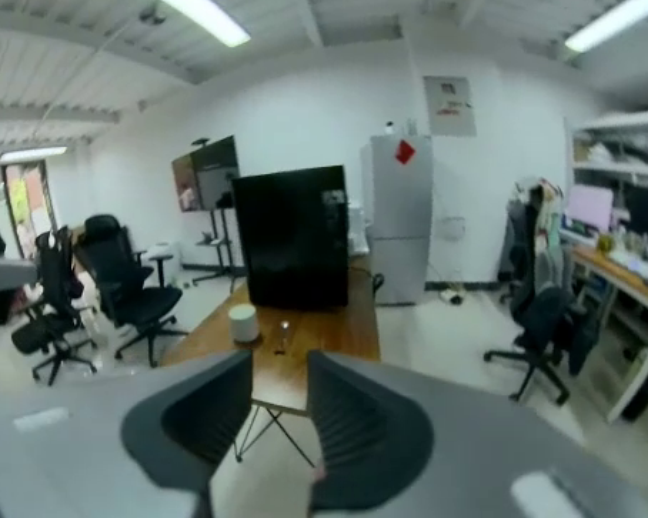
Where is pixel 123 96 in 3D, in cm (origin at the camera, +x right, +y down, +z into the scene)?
(-280.4, -244.5, 180.6)

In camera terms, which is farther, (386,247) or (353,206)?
(386,247)

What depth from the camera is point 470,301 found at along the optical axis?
2.050 metres

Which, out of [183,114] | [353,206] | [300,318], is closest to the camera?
[300,318]

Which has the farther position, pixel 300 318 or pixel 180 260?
pixel 180 260

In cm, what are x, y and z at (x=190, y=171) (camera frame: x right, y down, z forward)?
(-154.2, -104.6, 211.1)

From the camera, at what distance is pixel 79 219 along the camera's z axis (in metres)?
2.720

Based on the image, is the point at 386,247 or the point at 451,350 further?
the point at 386,247

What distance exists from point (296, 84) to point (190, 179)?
1.643m

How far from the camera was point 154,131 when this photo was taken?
89.89 inches

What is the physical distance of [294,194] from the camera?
635mm

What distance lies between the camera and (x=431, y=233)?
6.917 ft

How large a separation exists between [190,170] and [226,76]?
130.0cm

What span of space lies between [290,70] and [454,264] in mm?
2712

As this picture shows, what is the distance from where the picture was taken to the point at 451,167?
1.890 meters

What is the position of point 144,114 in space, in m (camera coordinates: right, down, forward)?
(-2.668, -2.287, 2.207)

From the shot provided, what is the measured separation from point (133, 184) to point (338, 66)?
356.9cm

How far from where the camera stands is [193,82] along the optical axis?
6.431ft

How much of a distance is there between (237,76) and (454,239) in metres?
3.032

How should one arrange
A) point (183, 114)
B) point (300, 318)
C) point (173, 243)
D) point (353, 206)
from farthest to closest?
point (173, 243)
point (183, 114)
point (353, 206)
point (300, 318)

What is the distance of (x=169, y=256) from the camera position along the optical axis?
1.473 meters

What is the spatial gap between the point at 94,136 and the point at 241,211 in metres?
5.115

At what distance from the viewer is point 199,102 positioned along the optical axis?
210.0cm
